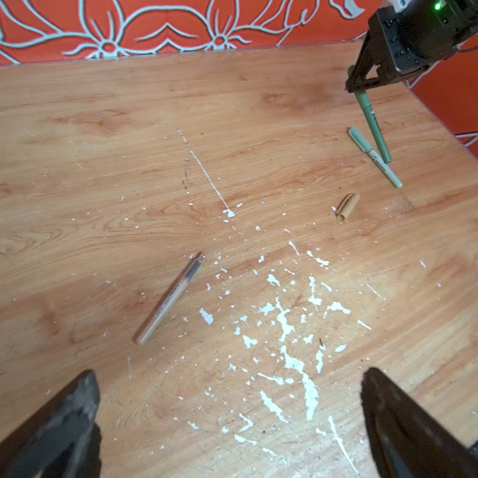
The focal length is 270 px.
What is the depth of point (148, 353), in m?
0.289
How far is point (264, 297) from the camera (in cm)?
34.0
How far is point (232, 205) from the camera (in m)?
0.397
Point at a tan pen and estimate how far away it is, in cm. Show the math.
Location: (170, 298)
Opposite edges: (137, 343), (202, 255)
Size in the image = √((202 − 137)² + (343 − 255)²) = 109 px
Physical size ≈ 12.1 cm
Distance = focal length × physical size / size in the image = 270 × 12.1 / 109 = 30.0 cm
